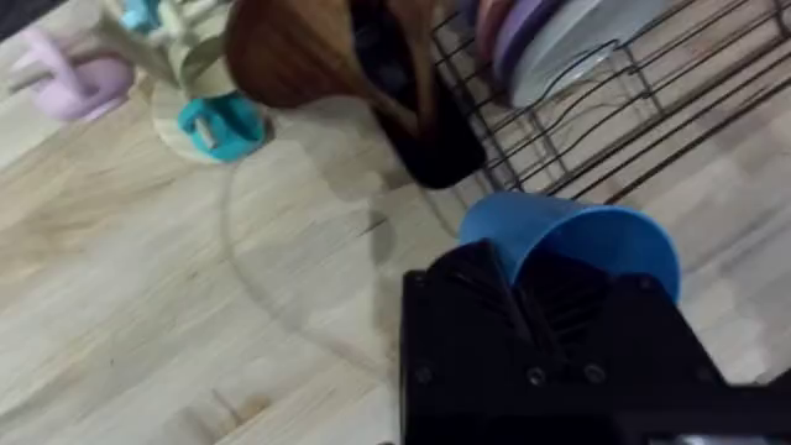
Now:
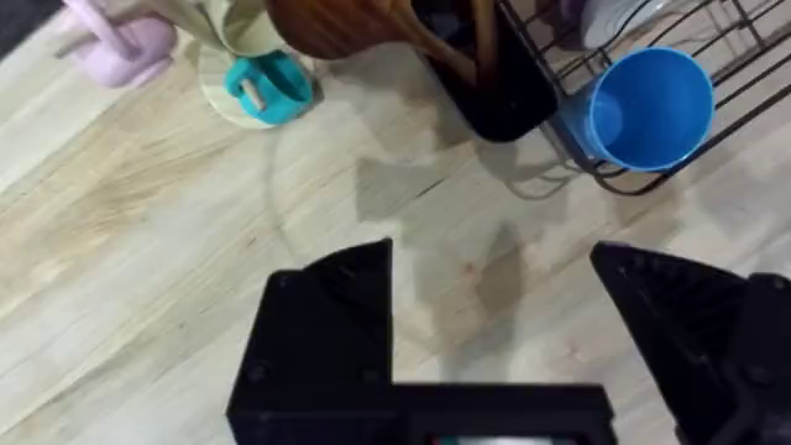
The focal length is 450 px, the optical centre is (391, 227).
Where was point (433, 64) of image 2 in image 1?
[378, 115]
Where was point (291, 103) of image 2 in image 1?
[242, 142]
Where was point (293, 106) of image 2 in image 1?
[244, 145]
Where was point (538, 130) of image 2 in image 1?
[472, 176]
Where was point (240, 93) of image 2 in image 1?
[192, 130]
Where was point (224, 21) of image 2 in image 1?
[182, 62]
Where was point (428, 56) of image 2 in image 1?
[374, 107]
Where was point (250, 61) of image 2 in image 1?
[205, 101]
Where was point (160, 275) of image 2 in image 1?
[94, 307]
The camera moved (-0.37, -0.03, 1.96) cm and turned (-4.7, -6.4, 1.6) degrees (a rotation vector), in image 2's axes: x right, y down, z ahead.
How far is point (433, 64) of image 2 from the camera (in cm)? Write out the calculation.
Match in image 1: (378, 115)
Lens distortion: small
Corrected for the turn = (378, 115) rotated by (4.7, 6.4, -1.6) degrees = (425, 74)
Disparity in y = 74 - 64 = 10 px
Pixels from centre = 74 - 227 = -153 px
Depth = (focal length * move down - pixels from centre * move ahead) / disparity = (450 * (-0.03) - (-153) * 1.96) / 10 = (-13.5 - (-299.88)) / 10 = 286.38 / 10 = 28.6 cm
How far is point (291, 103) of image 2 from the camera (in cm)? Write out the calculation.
Match in image 1: (242, 142)
Lens distortion: small
Corrected for the turn = (242, 142) rotated by (4.7, 6.4, -1.6) degrees = (291, 110)
Disparity in y = 110 - 103 = 7 px, too small to triangulate
Depth by eye ≈ 33.0 cm
